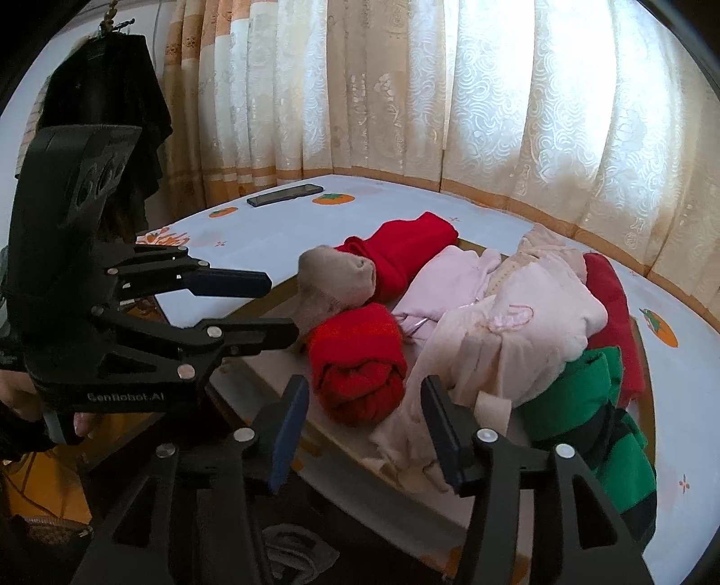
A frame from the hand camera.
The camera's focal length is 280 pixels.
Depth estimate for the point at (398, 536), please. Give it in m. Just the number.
0.101
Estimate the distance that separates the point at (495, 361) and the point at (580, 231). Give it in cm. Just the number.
56.4
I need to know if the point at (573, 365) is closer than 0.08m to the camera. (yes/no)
No
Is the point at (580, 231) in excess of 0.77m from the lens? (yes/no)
No
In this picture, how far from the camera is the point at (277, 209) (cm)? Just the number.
45.7
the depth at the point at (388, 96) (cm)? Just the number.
53.8
